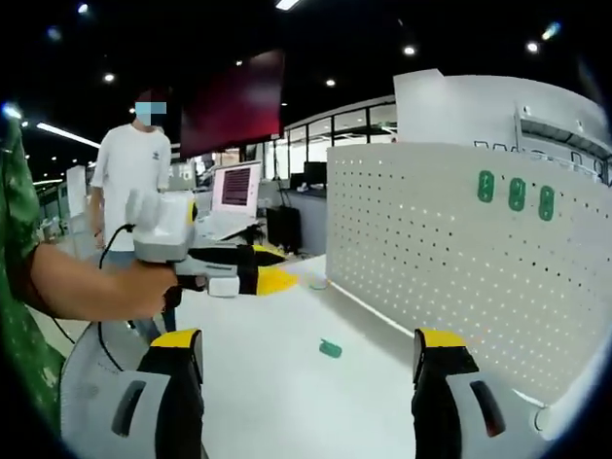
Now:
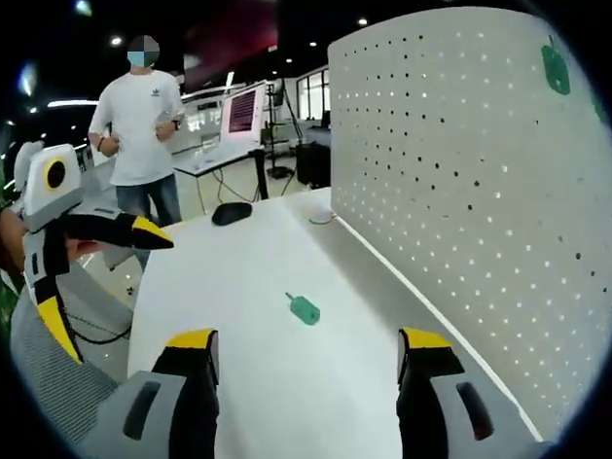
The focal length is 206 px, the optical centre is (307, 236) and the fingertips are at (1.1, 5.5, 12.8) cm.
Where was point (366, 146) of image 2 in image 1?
[358, 234]
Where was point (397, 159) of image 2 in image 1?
[382, 246]
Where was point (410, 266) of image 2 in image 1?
[403, 317]
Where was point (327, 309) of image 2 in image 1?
[346, 348]
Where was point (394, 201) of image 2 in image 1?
[381, 272]
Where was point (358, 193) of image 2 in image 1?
[351, 266]
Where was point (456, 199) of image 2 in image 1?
[426, 271]
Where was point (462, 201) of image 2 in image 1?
[434, 273]
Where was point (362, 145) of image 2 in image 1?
[355, 233]
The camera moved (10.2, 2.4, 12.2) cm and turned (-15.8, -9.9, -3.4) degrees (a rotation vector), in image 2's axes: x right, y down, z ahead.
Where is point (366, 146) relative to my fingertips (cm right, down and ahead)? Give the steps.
Same point in image 1: (358, 234)
Lens distortion: too large to triangulate
Depth ≈ 28.4 cm
Right of the camera ≈ 8.9 cm
Down from the camera ≈ -13.9 cm
From the fingertips = (right, down, depth) - fingertips = (8.9, -13.9, 28.4) - (1.1, 5.5, 12.8) = (7.8, -19.4, 15.6) cm
If I closed now, would that point be between the fingertips? no
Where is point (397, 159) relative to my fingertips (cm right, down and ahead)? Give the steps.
Same point in image 1: (382, 246)
Lens distortion: too large to triangulate
Depth ≈ 23.5 cm
Right of the camera ≈ 11.6 cm
Down from the camera ≈ -10.0 cm
From the fingertips = (right, down, depth) - fingertips = (11.6, -10.0, 23.5) - (1.1, 5.5, 12.8) = (10.5, -15.5, 10.7) cm
If I closed now, would that point be between the fingertips? no
